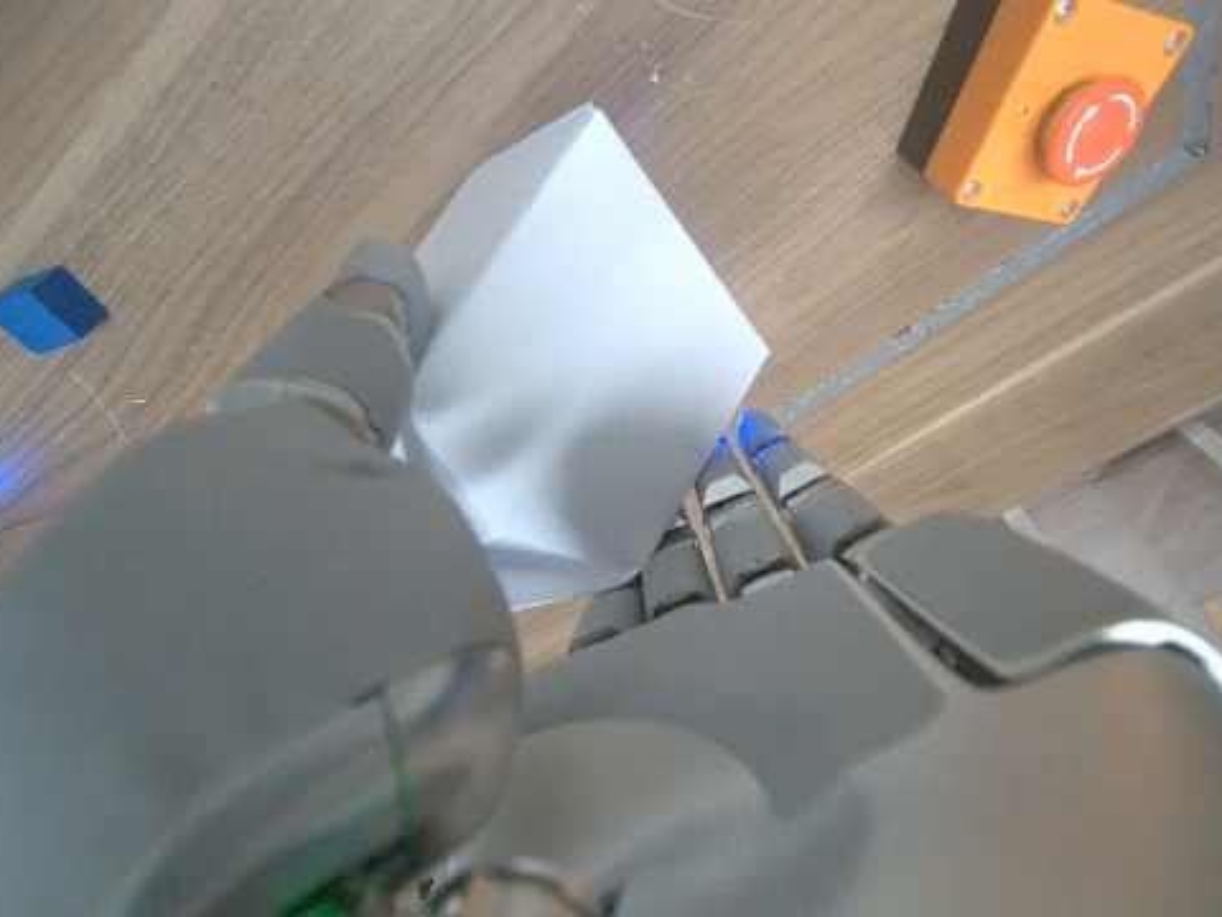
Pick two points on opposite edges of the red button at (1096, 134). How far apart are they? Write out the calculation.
True span ≈ 3.4 cm
Opposite edges: (1081, 88), (1107, 168)
Span in pixels = √((1107 - 1081)² + (168 - 88)²) = 84 px
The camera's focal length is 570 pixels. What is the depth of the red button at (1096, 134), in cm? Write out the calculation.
Distance = focal length · true span / span in pixels = 570 · 3.4 / 84 = 23.1 cm
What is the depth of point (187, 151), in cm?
25.7
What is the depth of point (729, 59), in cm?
26.7
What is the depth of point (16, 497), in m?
0.362
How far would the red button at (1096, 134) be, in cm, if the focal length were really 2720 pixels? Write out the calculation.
Distance = focal length · true span / span in pixels = 2720 · 3.4 / 84 = 110.1 cm
